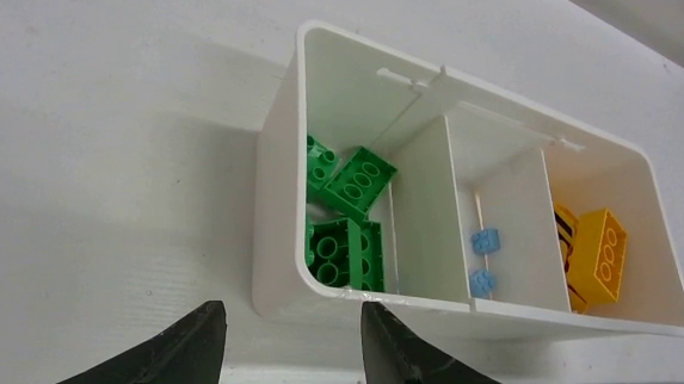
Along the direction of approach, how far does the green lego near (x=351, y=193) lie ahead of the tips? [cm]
14 cm.
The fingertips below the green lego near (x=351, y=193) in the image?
Yes.
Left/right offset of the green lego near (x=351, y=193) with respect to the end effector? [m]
0.03 m to the right.
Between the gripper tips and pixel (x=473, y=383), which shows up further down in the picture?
Pixel (x=473, y=383).
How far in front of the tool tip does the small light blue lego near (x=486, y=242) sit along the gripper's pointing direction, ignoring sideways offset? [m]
0.15 m.
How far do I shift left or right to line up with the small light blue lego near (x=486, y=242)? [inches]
5 in to the right.
